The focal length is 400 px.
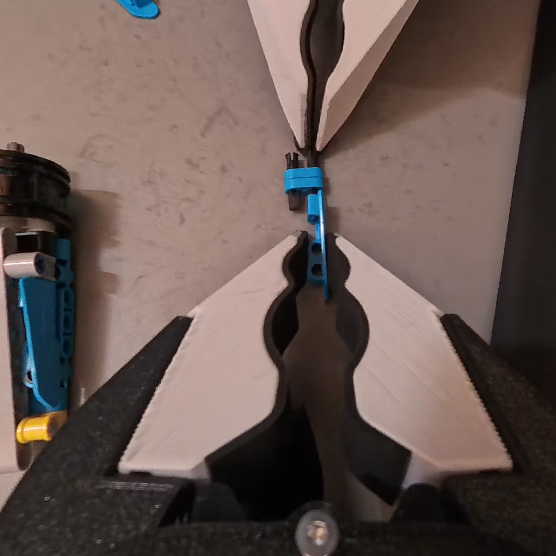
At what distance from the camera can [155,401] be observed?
77mm

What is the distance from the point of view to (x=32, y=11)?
177mm

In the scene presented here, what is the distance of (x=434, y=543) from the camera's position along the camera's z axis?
49 mm

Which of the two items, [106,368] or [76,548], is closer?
[76,548]

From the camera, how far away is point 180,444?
0.226 ft

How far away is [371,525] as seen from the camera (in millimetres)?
52

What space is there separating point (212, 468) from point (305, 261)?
0.267 ft

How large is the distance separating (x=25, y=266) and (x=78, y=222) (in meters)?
0.035

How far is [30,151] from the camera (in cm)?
16.2

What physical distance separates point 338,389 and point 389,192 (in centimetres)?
8.1

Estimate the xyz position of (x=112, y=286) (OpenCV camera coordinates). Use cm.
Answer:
(-5.7, 0.3, 15.1)

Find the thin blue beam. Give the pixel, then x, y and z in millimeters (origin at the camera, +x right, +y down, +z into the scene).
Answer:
[320, 265], at (17, -5, 148)

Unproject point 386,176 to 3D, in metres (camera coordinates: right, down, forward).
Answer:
(0.046, -0.042, 0.161)

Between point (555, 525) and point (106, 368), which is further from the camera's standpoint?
point (106, 368)

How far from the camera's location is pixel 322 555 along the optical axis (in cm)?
5.2

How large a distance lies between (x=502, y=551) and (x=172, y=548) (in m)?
0.041

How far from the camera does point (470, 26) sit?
0.179m
